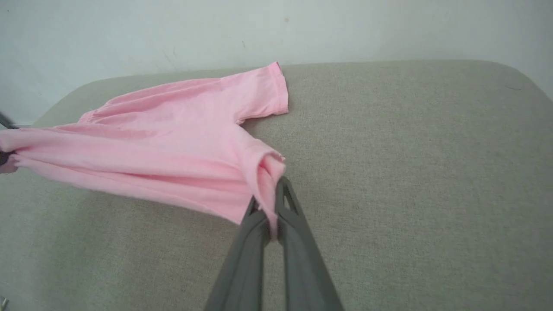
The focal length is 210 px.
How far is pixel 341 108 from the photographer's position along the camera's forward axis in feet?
0.984

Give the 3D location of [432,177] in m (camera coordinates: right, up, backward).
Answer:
(0.164, -0.007, -0.219)

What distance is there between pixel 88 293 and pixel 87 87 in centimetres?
58.6

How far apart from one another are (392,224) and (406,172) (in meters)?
0.064

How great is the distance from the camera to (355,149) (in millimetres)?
253

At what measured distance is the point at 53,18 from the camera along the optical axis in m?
0.608

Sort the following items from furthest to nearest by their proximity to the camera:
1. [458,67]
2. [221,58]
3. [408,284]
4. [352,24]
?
[221,58]
[352,24]
[458,67]
[408,284]

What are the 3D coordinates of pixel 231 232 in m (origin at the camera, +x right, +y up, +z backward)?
(-0.046, -0.063, -0.217)

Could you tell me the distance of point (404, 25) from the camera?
0.437 meters

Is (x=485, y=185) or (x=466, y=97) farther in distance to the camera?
(x=466, y=97)

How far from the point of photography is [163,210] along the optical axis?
0.809 ft

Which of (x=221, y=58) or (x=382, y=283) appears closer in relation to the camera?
(x=382, y=283)

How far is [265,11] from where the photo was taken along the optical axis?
0.481 meters

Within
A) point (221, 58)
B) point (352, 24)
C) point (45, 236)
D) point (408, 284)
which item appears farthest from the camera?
point (221, 58)

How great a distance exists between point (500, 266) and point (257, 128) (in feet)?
0.942

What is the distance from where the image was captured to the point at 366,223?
20.2cm

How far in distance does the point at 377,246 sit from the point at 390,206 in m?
0.044

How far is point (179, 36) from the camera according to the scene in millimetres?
578

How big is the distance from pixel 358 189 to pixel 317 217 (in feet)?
0.176

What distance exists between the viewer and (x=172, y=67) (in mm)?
661

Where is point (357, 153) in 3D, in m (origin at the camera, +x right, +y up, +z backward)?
(0.095, 0.021, -0.249)

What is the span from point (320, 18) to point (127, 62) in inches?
24.85
